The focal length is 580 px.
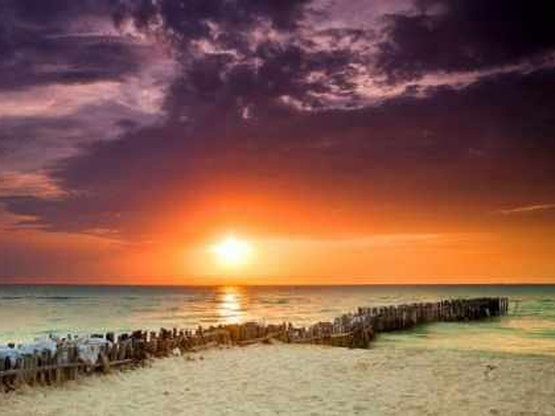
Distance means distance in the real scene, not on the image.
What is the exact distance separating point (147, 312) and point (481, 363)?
49285 mm

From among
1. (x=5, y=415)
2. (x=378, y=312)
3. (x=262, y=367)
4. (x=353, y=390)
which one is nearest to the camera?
(x=5, y=415)

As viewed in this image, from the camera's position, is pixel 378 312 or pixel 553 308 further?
pixel 553 308

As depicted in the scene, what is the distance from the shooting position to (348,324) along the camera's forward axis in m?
29.3

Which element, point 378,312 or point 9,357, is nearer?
point 9,357

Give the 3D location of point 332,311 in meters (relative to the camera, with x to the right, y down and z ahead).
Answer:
(6.30, 11.96, 67.90)

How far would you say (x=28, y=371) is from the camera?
13364 millimetres

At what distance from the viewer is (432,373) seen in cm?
1723

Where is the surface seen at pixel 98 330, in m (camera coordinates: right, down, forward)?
(-12.56, 8.62, 40.02)

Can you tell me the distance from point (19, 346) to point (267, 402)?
652 cm

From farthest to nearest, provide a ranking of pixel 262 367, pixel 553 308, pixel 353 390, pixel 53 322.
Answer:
pixel 553 308 → pixel 53 322 → pixel 262 367 → pixel 353 390

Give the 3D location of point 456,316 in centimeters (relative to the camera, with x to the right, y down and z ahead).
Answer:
(1528, 929, 5079)

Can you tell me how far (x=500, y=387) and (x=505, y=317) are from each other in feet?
144

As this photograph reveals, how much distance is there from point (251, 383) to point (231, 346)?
6327 mm

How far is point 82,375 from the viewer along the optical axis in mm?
14769

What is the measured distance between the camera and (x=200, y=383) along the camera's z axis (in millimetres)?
14710

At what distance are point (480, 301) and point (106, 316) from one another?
36658mm

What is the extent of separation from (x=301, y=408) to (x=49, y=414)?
5199 mm

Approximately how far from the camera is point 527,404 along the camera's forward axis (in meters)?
13.5

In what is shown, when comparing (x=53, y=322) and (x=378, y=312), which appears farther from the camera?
(x=53, y=322)

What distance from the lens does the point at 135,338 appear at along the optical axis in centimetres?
1754

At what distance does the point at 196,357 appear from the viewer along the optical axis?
734 inches

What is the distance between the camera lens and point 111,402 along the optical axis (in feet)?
41.4
